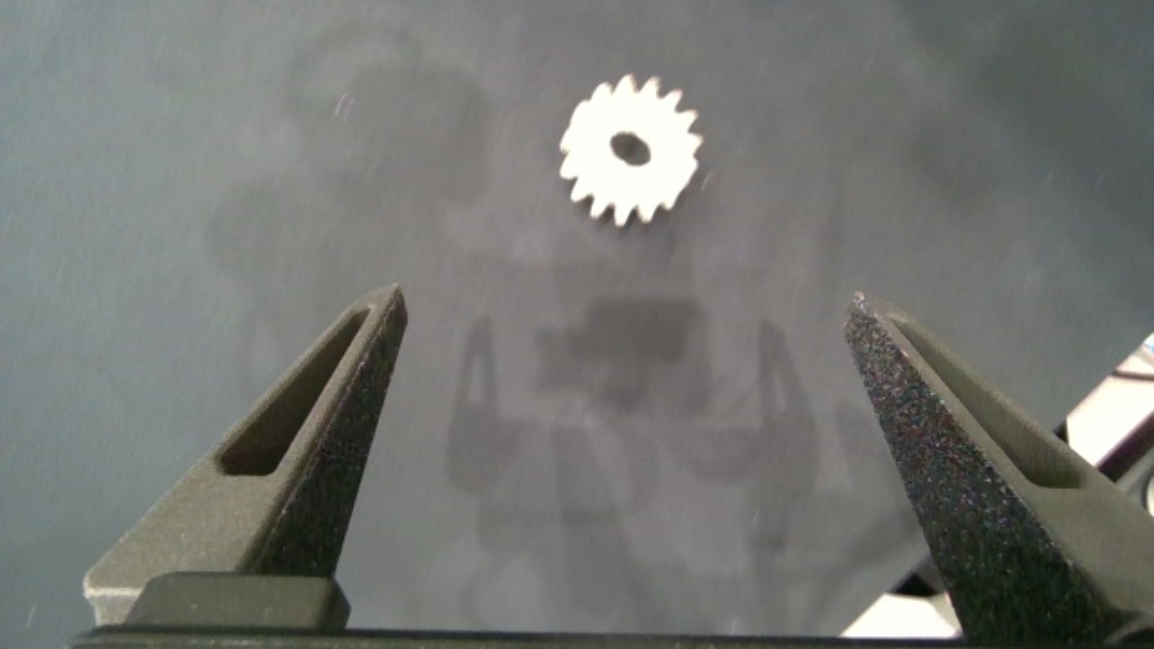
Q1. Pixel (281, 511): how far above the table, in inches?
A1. 5 inches

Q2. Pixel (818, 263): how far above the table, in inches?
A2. 0 inches

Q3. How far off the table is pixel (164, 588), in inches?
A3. 6 inches

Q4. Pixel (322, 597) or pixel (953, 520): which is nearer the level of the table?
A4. pixel (953, 520)

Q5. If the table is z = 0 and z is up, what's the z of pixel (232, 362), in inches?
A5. 0 inches

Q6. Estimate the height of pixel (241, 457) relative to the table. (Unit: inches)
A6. 5 inches

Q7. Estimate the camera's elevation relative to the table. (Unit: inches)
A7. 8 inches

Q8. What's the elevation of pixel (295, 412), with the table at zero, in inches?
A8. 5 inches

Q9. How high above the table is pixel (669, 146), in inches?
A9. 1 inch

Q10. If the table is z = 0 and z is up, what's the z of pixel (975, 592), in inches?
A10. 5 inches

